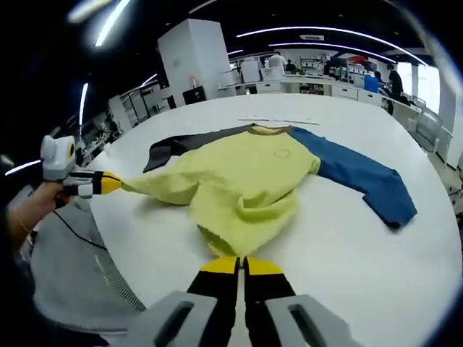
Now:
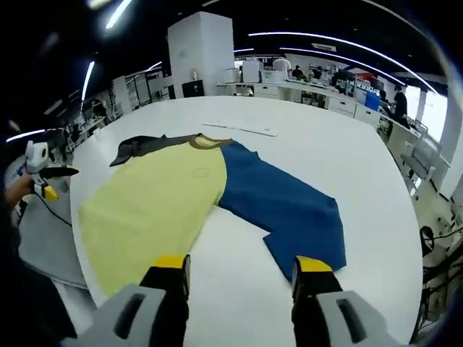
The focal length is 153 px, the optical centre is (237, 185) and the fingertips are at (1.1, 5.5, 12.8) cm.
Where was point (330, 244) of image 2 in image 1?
[405, 200]
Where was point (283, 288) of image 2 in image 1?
[388, 232]
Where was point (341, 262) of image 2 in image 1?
[413, 212]
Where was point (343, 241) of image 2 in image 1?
[410, 198]
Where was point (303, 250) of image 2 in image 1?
[393, 205]
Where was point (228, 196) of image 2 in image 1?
[322, 169]
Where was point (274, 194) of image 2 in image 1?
[355, 165]
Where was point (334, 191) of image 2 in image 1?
[390, 164]
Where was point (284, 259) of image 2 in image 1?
[385, 213]
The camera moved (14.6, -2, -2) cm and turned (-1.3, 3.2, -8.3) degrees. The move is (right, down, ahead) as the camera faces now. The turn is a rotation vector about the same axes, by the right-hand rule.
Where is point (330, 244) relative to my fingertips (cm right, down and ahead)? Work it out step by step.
In image 1: (405, 200)
Lens distortion: too large to triangulate
Depth by eye ~ 17.0 cm
Right of the camera ~ 12.7 cm
Down from the camera ~ 8.1 cm
Offset = (right, down, depth) - fingertips = (12.7, 8.1, 17.0) - (1.1, 5.5, 12.8) = (11.6, 2.6, 4.2) cm
Between the fingers? no
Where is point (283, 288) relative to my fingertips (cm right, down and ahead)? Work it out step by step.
In image 1: (388, 232)
Lens distortion: too large to triangulate
Depth by eye ~ 14.3 cm
Right of the camera ~ 5.2 cm
Down from the camera ~ 11.9 cm
Offset = (right, down, depth) - fingertips = (5.2, 11.9, 14.3) - (1.1, 5.5, 12.8) = (4.1, 6.4, 1.5) cm
Between the fingers? no
